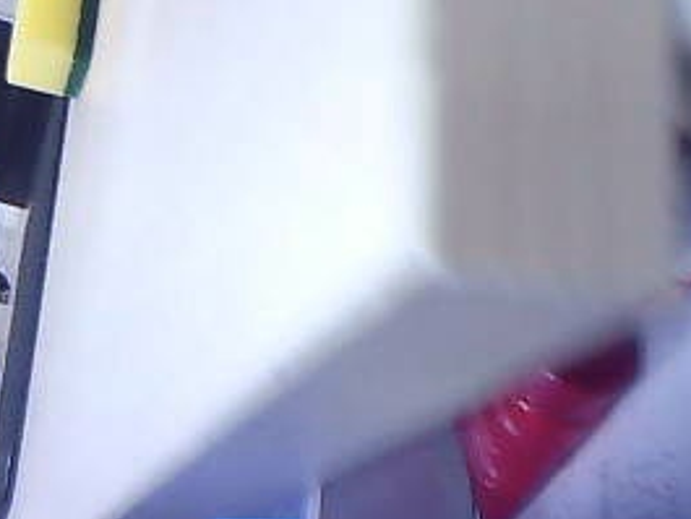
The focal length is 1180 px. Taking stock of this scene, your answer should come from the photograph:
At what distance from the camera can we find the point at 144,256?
25.7cm

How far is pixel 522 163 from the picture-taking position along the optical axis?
0.292ft

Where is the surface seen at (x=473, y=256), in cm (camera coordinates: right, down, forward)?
(0.9, 0.0, 8.7)

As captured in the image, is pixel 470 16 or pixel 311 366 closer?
pixel 470 16

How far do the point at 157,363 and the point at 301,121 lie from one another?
0.087 meters

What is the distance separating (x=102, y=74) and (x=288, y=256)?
0.342 metres

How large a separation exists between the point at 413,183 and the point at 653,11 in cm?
2.5

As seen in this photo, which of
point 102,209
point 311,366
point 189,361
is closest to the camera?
point 311,366

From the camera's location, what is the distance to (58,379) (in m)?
0.435

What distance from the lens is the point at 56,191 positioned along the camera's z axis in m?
0.673

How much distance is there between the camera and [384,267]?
0.095 m

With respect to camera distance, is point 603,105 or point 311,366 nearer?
point 603,105

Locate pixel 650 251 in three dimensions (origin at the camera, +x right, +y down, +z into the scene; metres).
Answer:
(0.023, -0.001, 0.090)

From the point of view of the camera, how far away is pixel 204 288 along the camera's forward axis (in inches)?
7.00

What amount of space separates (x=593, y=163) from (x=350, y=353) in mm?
32

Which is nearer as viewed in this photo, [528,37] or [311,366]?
[528,37]

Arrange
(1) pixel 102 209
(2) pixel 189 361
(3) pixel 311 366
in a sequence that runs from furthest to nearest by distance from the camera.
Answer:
(1) pixel 102 209
(2) pixel 189 361
(3) pixel 311 366

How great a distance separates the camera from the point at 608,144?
0.091 metres

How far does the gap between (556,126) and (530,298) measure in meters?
0.014

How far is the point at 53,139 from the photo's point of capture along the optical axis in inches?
30.03

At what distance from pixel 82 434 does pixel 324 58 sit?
0.700ft

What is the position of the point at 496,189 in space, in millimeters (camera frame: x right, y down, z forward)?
(11, -5, 88)

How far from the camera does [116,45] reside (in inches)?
16.57
